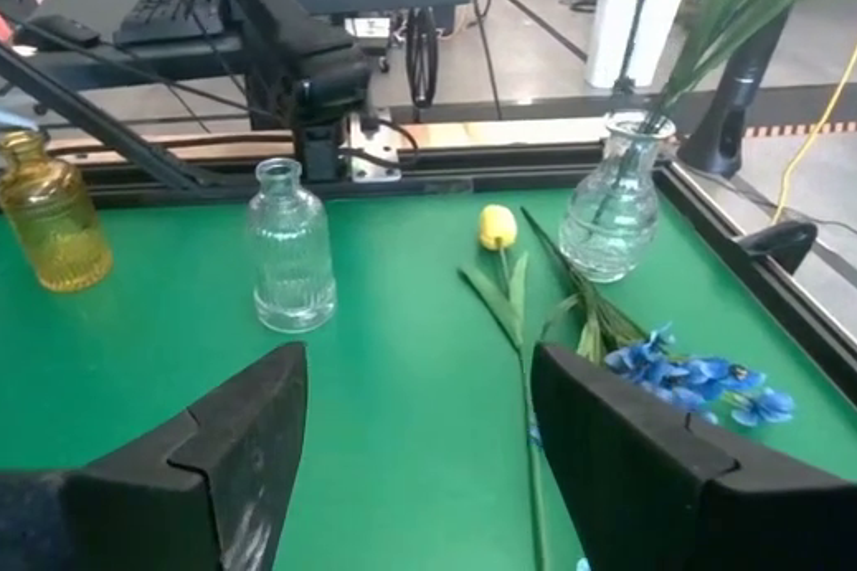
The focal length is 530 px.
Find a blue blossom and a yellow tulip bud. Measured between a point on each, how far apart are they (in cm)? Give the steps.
Blue blossom: at (767, 406), depth ≈ 33.5 cm
Yellow tulip bud: at (499, 218), depth ≈ 48.3 cm
Gap across the image ≈ 19.2 cm
Depth gap = 48.3 − 33.5 = 14.8 cm
Distance = √(gap across the image² + depth gap²) = √(19.2² + 14.8²) = 24.2 cm
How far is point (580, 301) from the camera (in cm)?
41.5
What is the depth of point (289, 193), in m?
0.366
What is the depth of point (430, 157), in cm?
60.3
